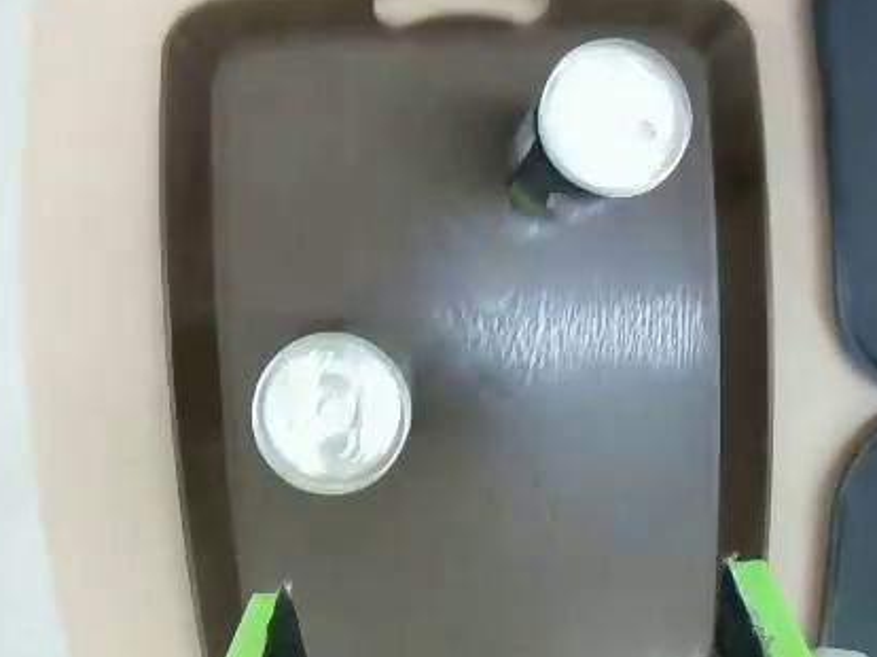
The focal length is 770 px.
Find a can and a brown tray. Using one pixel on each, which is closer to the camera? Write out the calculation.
Can: at (331, 395), depth ≈ 24.9 cm
Brown tray: at (524, 564), depth ≈ 38.2 cm
Depths: 24.9 < 38.2
Closer: can
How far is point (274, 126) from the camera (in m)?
0.352
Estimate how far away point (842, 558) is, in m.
0.399
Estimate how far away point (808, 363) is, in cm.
38.6
